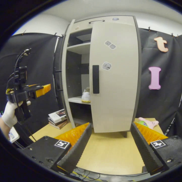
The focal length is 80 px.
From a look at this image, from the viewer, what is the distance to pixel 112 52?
0.338 m

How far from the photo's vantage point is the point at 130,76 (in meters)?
0.355

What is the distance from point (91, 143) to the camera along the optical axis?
484 mm

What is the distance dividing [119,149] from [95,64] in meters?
0.622

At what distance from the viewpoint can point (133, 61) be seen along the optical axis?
0.332 meters

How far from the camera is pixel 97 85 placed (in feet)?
1.232

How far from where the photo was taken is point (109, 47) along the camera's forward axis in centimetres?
33.2

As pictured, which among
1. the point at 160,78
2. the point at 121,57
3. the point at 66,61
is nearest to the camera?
the point at 121,57

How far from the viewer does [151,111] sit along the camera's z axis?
0.801 metres

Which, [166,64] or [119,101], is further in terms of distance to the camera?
[166,64]

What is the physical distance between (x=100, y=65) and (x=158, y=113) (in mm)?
1056

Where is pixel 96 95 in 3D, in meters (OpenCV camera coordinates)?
(0.025, 0.024, 0.401)

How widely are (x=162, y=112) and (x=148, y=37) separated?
1.203 meters

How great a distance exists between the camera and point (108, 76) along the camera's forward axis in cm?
37.3

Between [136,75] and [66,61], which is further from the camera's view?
[66,61]

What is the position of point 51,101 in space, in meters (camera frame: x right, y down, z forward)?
(-0.645, 0.172, 1.185)

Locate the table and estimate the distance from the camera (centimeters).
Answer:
[109,151], 38.4 centimeters

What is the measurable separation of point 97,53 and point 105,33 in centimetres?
13.9

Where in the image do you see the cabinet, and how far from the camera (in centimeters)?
(101,73), 37.2 centimeters
